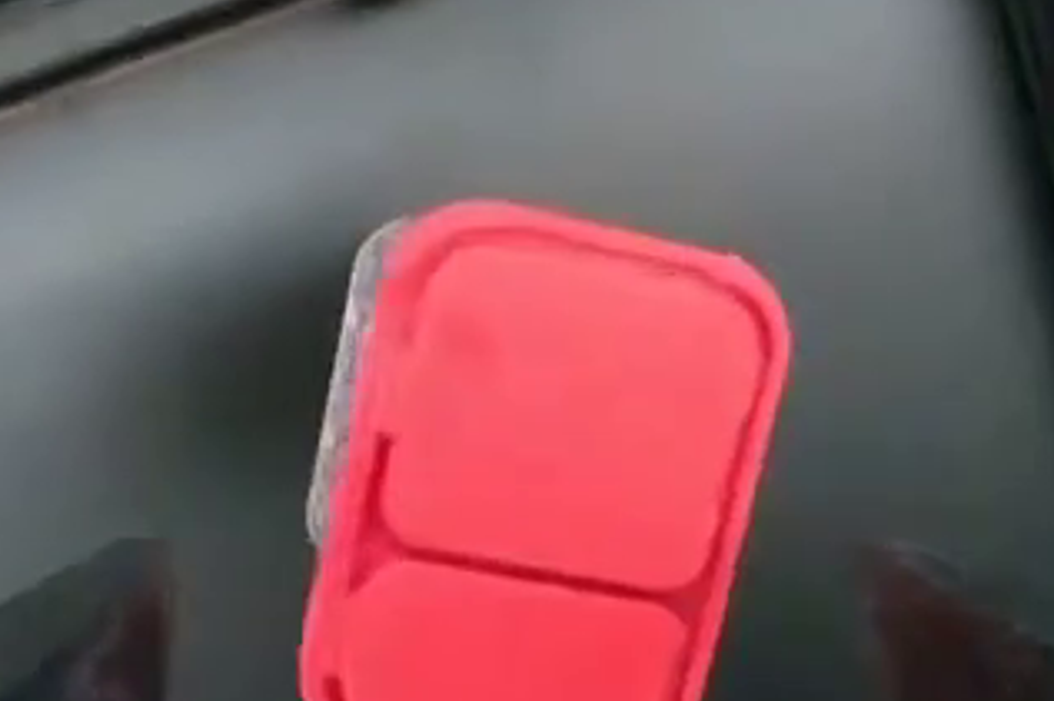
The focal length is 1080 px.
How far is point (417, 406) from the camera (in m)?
0.120
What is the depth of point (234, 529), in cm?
20.9
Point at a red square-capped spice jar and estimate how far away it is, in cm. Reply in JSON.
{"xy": [576, 353], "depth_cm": 12.0}
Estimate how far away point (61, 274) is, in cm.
19.9
